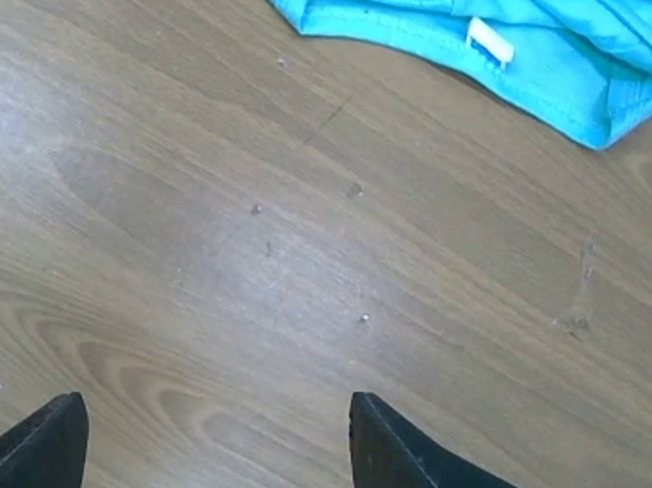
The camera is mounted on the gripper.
- Tell me which of the surface at (640, 394) and the surface at (32, 230) sits nearer to the lens. Use a full sentence.
- Comparing how far the surface at (640, 394) and the surface at (32, 230) are from the camera, the nearer is the surface at (32, 230).
- Which one is closer to the lens, the surface at (517, 18) or the surface at (150, 337), in this image? Use a full sentence.
- In the comparison between the surface at (517, 18) and the surface at (150, 337), the closer to the camera is the surface at (150, 337).
